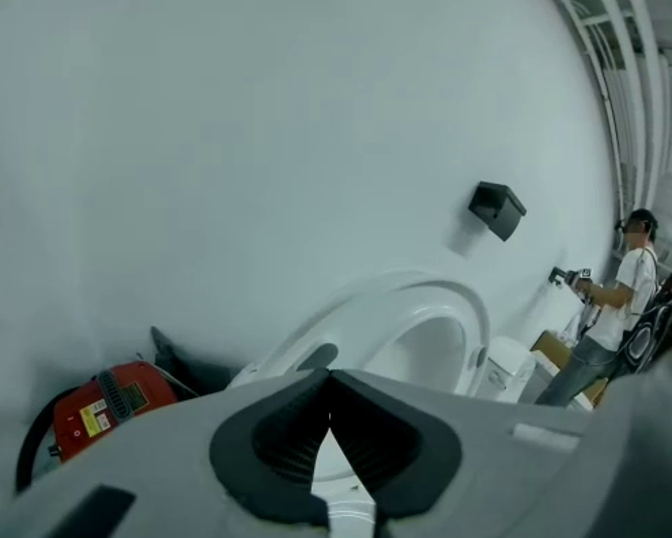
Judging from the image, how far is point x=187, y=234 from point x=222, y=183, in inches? 5.6 in.
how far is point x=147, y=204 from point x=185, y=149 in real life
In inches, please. 5.9 in.
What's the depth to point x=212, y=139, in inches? 13.3 in.
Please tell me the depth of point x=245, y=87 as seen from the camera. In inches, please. 12.3 in.
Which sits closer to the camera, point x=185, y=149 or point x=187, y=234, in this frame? Point x=185, y=149.
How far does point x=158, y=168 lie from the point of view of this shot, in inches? 12.7 in.
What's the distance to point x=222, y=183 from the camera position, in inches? 15.0 in.
